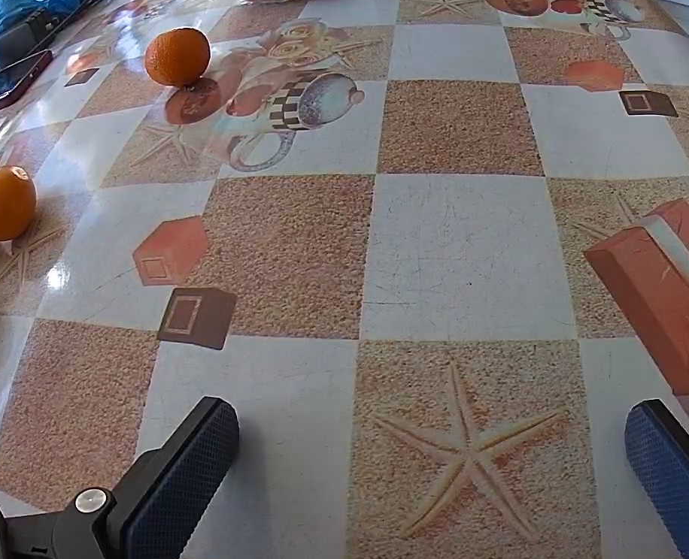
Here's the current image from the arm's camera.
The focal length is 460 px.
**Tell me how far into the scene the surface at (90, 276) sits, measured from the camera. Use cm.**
15.9 centimeters

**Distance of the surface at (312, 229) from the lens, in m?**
0.154 meters

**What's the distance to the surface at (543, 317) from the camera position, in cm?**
12.2 centimeters

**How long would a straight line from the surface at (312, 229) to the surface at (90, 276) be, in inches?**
3.5 inches

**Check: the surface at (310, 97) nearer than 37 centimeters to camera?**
yes

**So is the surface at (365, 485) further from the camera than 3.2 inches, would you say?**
yes

